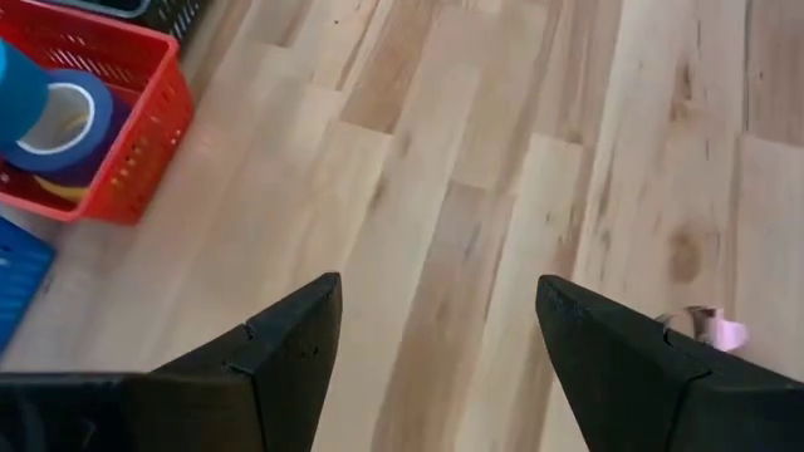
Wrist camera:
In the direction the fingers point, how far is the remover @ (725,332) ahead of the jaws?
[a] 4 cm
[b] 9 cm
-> [b] 9 cm
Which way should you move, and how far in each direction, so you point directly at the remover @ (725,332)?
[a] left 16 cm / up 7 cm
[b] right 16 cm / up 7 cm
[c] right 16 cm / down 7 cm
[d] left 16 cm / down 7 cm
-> [c] right 16 cm / down 7 cm
